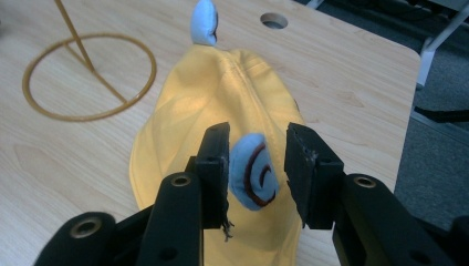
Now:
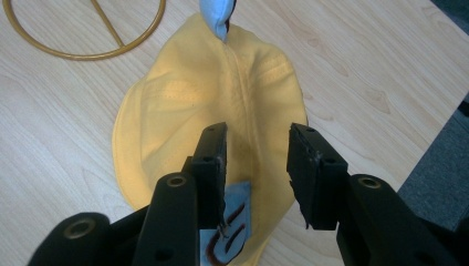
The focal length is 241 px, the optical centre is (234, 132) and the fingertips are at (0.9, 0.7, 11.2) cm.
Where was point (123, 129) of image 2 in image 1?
[138, 162]
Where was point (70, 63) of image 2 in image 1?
[83, 125]
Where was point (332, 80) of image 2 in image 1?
[306, 92]
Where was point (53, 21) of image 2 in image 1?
[65, 96]
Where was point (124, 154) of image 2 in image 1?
[143, 183]
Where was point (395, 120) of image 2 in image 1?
[370, 110]
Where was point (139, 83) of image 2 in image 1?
[147, 122]
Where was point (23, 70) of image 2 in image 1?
[42, 138]
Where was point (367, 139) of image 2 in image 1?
[353, 129]
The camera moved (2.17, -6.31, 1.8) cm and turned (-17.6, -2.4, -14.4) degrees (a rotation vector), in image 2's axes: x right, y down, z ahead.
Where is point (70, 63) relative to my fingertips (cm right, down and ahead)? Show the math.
Match in image 1: (83, 125)
Lens distortion: small
Without the rotation = (83, 125) rotated by (17.6, 2.4, 14.4) degrees = (101, 10)
Parallax in y = 10 − 63 = -53 px
Pixels from centre = 10 − 132 = -122 px
Depth = (focal length × move down − pixels from centre × move ahead) ÷ parallax = (241 × (-6.31) − (-122) × 1.8) ÷ (-53) = (-1520.71 − (-219.6)) ÷ (-53) = -1301.11 ÷ (-53) = 24.5 cm
Right of the camera ≈ -16.8 cm
Down from the camera ≈ -7.1 cm
From the fingertips = (right, down, depth) − fingertips = (-16.8, -7.1, 24.5) − (0.9, 0.7, 11.2) = (-17.7, -7.8, 13.3) cm
Between the fingers? no
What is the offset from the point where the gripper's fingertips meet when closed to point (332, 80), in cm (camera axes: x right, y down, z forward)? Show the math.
Match in image 1: (306, 92)
Lens distortion: small
Without the rotation = (306, 92) rotated by (17.6, 2.4, 14.4) degrees = (343, 33)
Parallax in y = 33 − 80 = -47 px
Pixels from centre = 33 − 132 = -99 px
Depth = (focal length × move down − pixels from centre × move ahead) ÷ parallax = (241 × (-6.31) − (-99) × 1.8) ÷ (-47) = (-1520.71 − (-178.2)) ÷ (-47) = -1342.51 ÷ (-47) = 28.6 cm
Right of the camera = (x − centre x) × depth ÷ focal length = (332 − 234) × 28.6 ÷ 241 = 11.6 cm
Down from the camera = (y − centre y) × depth ÷ focal length = (80 − 132) × 28.6 ÷ 241 = -6.2 cm
From the fingertips = (right, down, depth) − fingertips = (11.6, -6.2, 28.6) − (0.9, 0.7, 11.2) = (10.7, -6.9, 17.4) cm
Between the fingers? no
